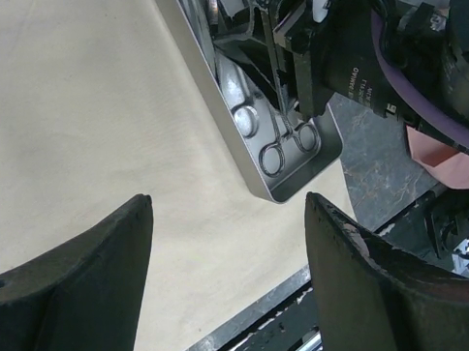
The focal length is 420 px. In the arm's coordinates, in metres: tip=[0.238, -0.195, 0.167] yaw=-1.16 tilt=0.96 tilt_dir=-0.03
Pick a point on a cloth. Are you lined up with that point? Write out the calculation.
Cloth: pixel (13, 112)
Where the gripper would land if lowered straight down: (108, 168)
Gap right in the picture ≈ -0.056 m
Gap up in the picture ≈ 0.036 m
Picture right, in the arm's axes = (cos(yaw), sin(yaw)) = (cos(-1.16), sin(-1.16)) = (0.399, -0.917)
Picture up, in the arm's axes = (-sin(yaw), cos(yaw)) = (0.917, 0.399)
Move = gap right * picture right + gap up * picture up = -0.056 * (0.399, -0.917) + 0.036 * (0.917, 0.399) = (0.011, 0.066) m
Target = tip + move = (0.238, -0.195) + (0.011, 0.066) = (0.249, -0.129) m
Distance to move = sqrt(0.011^2 + 0.066^2) = 0.067 m
Lined up (within 0.02 m)? 0.067 >= 0.02, so no
